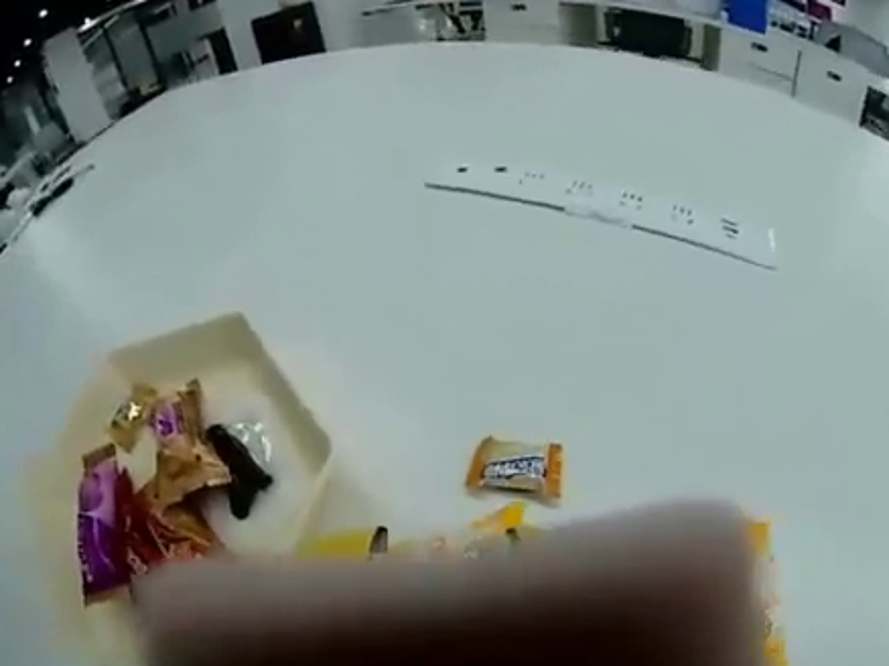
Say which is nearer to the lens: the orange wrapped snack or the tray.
The orange wrapped snack

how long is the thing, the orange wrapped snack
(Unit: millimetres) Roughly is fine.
Roughly 41mm

